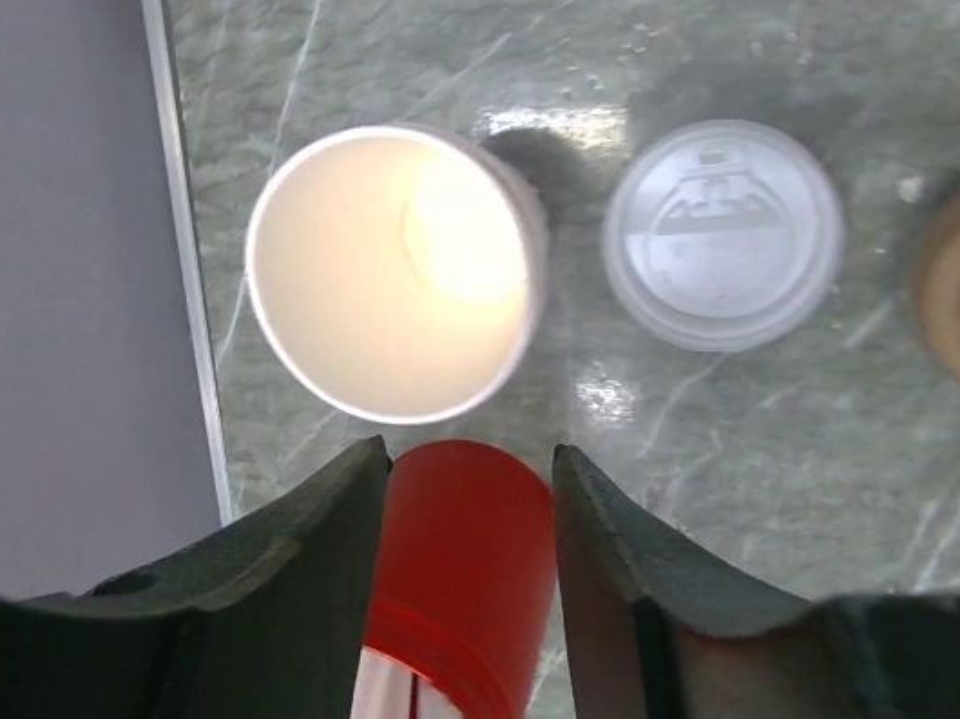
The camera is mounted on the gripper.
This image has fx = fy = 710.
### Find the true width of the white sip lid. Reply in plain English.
About 94 millimetres across.

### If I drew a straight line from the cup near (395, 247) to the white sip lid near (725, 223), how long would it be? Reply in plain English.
Close to 138 millimetres.

